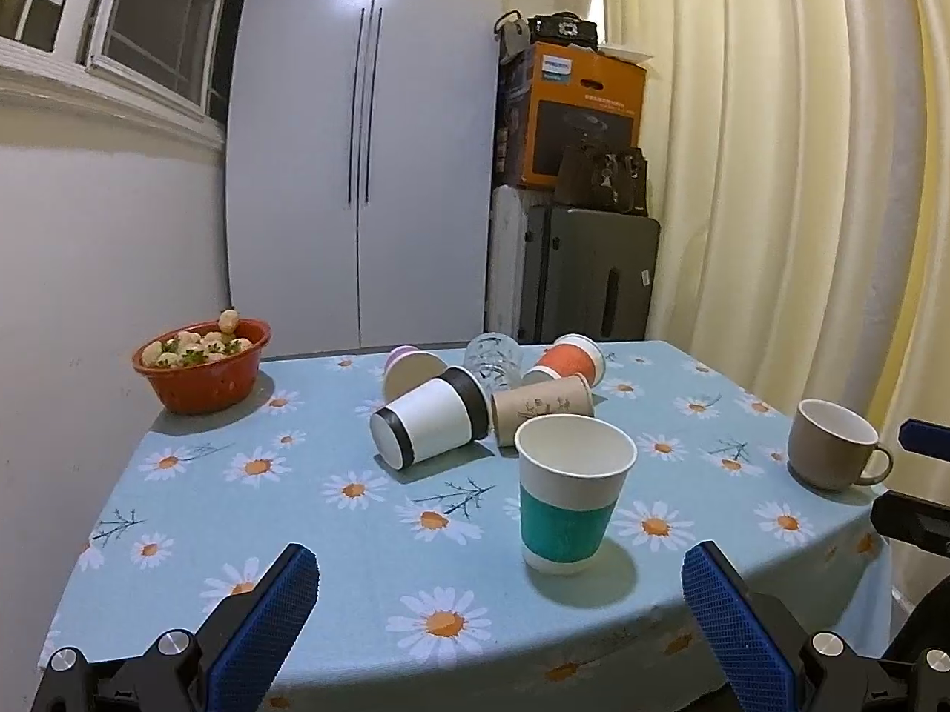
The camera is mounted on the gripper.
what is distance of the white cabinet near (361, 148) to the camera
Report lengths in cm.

137.9 cm.

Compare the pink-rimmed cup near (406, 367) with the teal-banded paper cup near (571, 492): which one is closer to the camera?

The teal-banded paper cup is closest.

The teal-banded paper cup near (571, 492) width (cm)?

Around 6.3 cm across.

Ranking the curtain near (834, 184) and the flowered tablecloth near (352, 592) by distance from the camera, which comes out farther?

The curtain is farther.

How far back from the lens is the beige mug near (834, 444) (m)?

Roughly 0.359 m.

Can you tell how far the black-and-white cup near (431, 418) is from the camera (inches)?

15.1 in, roughly.

